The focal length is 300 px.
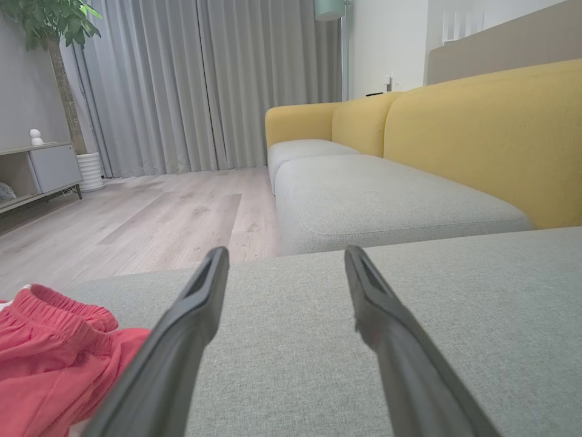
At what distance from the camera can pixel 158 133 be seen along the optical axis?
3431mm

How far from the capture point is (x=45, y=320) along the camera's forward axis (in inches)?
7.45

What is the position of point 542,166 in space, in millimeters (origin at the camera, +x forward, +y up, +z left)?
(699, 123, -596)

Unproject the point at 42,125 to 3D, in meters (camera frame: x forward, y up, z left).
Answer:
(2.571, 0.836, 2.224)

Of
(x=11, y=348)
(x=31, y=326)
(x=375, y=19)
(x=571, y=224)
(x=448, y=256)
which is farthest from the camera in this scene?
(x=375, y=19)

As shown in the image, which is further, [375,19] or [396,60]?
[375,19]

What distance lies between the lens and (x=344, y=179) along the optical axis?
3.202ft

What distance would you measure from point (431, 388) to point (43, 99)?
3610 mm

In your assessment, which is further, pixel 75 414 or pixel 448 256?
pixel 448 256

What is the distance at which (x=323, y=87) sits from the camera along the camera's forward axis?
3469 mm

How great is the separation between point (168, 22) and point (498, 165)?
3.543m

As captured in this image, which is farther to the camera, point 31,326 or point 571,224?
point 571,224

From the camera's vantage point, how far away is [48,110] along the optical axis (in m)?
2.665

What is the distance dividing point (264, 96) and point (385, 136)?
2.200m

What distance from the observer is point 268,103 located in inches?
136.18

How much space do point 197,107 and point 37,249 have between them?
7.814ft

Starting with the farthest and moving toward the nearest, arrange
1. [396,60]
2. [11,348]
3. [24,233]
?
[396,60], [24,233], [11,348]

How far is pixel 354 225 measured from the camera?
659 millimetres

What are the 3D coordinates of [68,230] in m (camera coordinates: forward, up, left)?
(1.761, -0.075, 1.361)

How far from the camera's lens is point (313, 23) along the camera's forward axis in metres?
3.271

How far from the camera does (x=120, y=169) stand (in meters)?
3.484

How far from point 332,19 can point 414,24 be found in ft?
4.909

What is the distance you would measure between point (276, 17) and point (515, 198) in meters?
3.305
